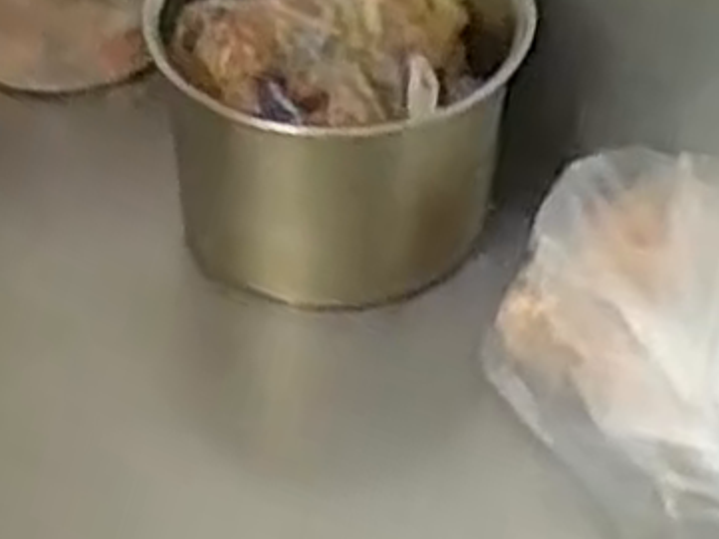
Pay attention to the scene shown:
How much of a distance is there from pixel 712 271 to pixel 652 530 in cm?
9.8

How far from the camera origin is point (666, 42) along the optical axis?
649mm

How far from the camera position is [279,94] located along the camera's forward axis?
1.987 feet

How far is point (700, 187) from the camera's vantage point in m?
0.630

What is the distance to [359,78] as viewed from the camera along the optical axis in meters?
0.615

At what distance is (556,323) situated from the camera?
23.49 inches

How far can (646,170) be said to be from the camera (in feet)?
2.095

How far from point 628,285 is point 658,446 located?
6.1 cm

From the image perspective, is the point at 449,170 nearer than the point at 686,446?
No

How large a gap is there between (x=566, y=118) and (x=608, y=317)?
5.91 inches

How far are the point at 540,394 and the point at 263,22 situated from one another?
0.180 meters

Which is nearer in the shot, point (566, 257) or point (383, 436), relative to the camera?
point (566, 257)

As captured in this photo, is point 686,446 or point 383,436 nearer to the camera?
point 686,446

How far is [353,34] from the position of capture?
2.026ft

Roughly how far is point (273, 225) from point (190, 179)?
0.048m

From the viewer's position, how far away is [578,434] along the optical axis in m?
0.591

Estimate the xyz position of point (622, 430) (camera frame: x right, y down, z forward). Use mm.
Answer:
(96, 60, 580)

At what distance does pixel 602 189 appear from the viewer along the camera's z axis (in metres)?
0.630

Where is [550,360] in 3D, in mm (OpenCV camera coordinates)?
(72, 35, 599)

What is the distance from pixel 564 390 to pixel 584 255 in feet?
0.171

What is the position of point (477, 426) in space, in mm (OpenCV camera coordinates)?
(51, 69, 677)
